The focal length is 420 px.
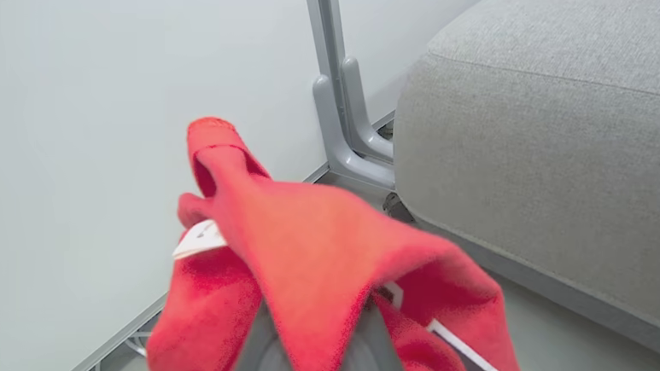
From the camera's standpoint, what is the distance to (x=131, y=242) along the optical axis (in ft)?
1.754

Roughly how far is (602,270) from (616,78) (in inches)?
7.25

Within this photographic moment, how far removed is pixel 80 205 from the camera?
47.5 centimetres

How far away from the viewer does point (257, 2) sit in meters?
0.576

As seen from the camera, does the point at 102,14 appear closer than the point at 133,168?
Yes

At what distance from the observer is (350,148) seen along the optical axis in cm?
79.2

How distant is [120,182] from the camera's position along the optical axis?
50.3cm

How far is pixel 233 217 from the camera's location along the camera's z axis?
0.306 ft

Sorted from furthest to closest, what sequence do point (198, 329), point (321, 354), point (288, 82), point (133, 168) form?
point (288, 82) > point (133, 168) > point (198, 329) > point (321, 354)

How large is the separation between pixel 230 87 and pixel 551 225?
0.432 metres

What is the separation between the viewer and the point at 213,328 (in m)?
0.089

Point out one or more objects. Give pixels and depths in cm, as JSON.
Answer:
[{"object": "clothing", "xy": [312, 264], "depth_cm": 7.8}]

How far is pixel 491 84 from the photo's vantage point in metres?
0.422

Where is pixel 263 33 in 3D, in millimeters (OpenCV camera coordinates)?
(-93, -211, 597)

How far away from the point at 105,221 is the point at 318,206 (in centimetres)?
49.2

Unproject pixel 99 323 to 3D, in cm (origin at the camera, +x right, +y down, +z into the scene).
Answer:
(-30.4, 18.2, 53.0)

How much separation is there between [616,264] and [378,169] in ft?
1.386
